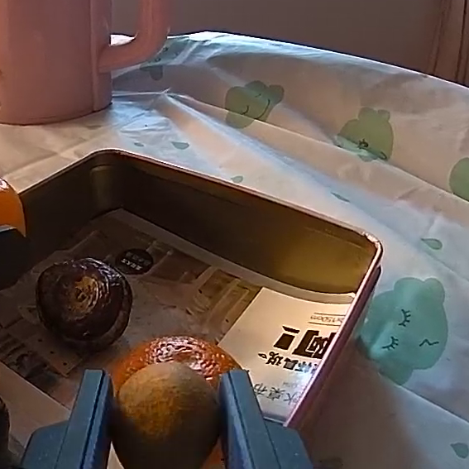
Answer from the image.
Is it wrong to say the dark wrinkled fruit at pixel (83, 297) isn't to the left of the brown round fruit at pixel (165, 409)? Yes
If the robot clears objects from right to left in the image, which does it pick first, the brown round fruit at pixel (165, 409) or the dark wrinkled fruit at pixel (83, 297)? The brown round fruit
